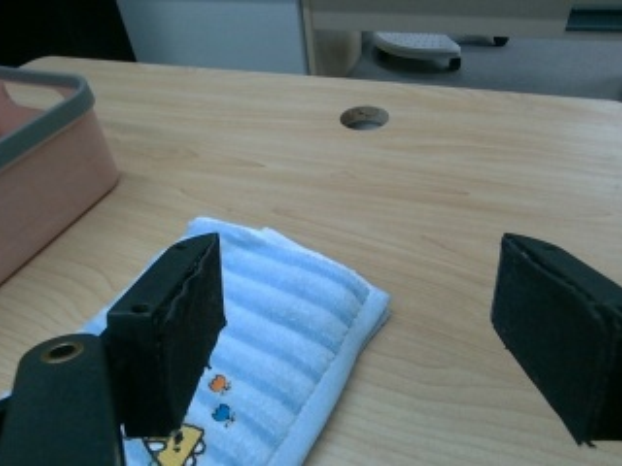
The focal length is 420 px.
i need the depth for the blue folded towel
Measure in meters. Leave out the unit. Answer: 0.230
